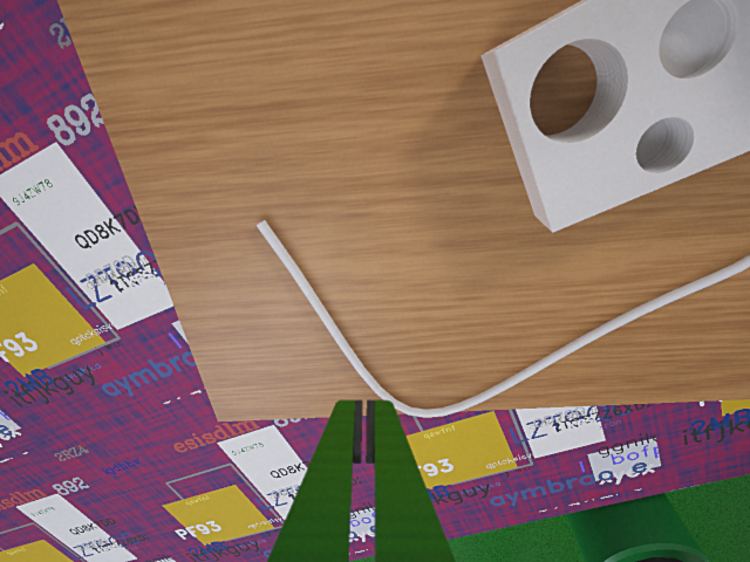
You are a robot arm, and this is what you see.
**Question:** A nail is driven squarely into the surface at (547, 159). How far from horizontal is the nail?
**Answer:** Approximately 90°.

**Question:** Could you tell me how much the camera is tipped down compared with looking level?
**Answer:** Approximately 63°.

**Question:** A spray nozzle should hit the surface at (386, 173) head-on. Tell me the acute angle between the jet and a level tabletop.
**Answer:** Approximately 90°.

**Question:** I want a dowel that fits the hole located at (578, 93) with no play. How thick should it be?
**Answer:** Approximately 3.8 centimeters.

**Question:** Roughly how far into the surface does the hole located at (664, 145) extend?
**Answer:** Approximately 1.8 centimeters.

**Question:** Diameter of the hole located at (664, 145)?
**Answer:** Approximately 2.3 centimeters.

